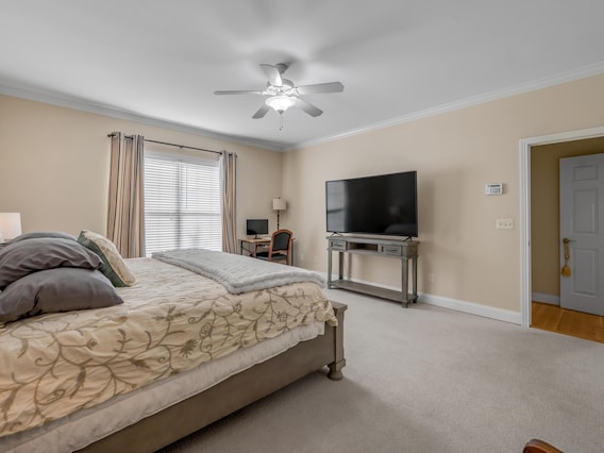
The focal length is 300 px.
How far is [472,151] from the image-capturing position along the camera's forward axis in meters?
3.68

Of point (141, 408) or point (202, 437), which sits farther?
point (202, 437)

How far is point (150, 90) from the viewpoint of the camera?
11.2 ft

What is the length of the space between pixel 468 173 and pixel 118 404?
158 inches

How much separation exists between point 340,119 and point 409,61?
5.57ft

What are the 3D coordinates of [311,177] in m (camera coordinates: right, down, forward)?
(0.17, -0.95, 5.69)

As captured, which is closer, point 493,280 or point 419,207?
point 493,280

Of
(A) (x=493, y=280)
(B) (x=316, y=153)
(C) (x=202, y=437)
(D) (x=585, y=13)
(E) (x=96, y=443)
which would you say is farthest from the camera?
(B) (x=316, y=153)

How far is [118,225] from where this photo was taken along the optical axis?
404cm

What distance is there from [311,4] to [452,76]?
1.80m

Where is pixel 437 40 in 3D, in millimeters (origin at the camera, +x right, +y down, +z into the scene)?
(1118, -1533, 2471)

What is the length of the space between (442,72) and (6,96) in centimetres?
478

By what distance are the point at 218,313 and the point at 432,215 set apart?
11.2ft

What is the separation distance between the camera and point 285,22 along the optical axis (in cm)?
225

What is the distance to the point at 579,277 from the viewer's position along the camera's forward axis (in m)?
3.87

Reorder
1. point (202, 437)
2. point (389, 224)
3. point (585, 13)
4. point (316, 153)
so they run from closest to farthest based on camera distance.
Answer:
1. point (202, 437)
2. point (585, 13)
3. point (389, 224)
4. point (316, 153)

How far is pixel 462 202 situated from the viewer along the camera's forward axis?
378 cm

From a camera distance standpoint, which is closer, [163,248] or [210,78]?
[210,78]

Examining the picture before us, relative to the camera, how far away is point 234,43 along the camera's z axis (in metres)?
2.49

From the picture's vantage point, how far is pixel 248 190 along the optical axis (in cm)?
570

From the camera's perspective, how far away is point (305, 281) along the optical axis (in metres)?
2.07

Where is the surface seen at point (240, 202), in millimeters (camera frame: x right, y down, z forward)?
(-1161, -451, 5592)

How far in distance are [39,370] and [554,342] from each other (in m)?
3.82
